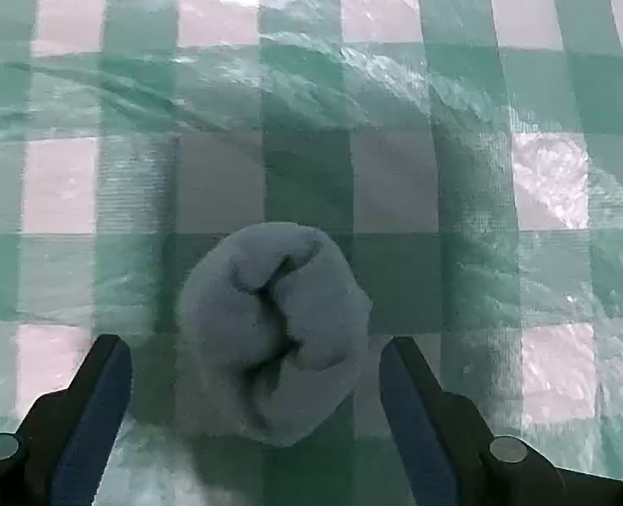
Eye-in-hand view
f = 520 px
How far does point 121,15 lie from the point of view of this shot (cm)? Just the number.
17.0
Find the depth of point 146,40. Answer in cm. Just the number.
17.2
Give me the depth of point 388,442. Answer in cm. Just the number.
16.4
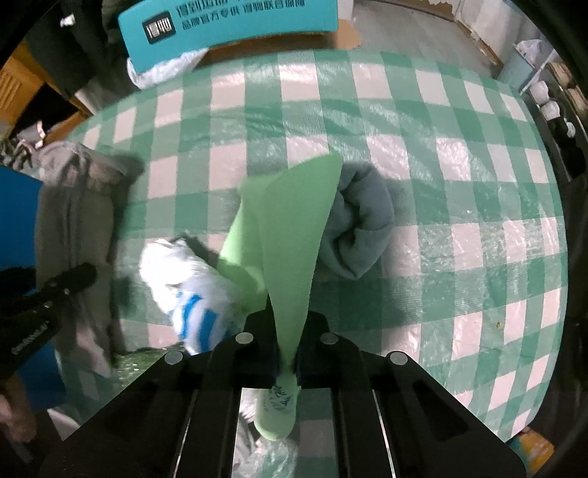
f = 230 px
How far does point 307,332 lie from the point of view of this shot (cm)? Just the number.
8.6
Find the depth of point 174,192. Answer in cm. Just the number.
16.2
Give me the depth of point 140,178. Answer in cm. Just the number.
16.6
